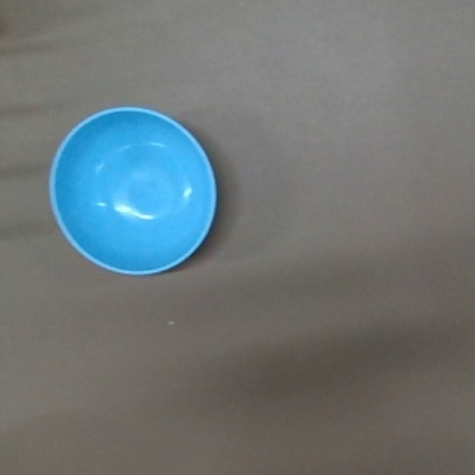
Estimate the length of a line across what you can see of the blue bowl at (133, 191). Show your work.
Physical size ≈ 13.6 cm
Opposite edges: (133, 107), (133, 274)
Size in the image = 274 - 107 = 167 px
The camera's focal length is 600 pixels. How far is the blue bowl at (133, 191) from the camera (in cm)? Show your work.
Distance = focal length * physical size / size in the image = 600 * 13.6 / 167 = 48.9 cm
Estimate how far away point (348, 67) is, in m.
0.507
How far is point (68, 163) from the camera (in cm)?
48.5
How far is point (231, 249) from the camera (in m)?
0.543
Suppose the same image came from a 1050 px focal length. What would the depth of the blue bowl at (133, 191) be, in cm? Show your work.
Distance = focal length * physical size / size in the image = 1050 * 13.6 / 167 = 85.5 cm
